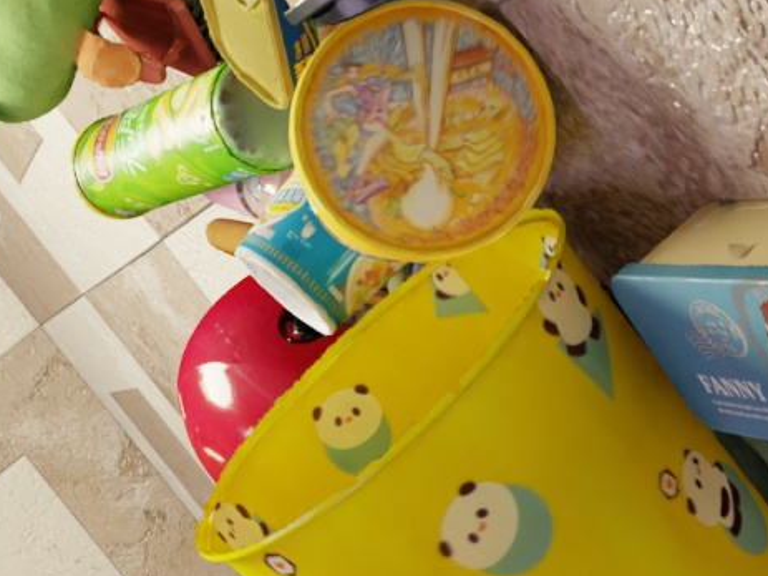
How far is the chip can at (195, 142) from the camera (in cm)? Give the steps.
Opposite edges: (73, 177), (287, 111)
Actual size across the line of sight ≈ 13.8 cm
Size in the image = √((287 - 73)² + (177 - 111)²) = 224 px
Focal length ≈ 1520 px
Distance = focal length · actual size / size in the image = 1520 · 13.8 / 224 = 93.6 cm
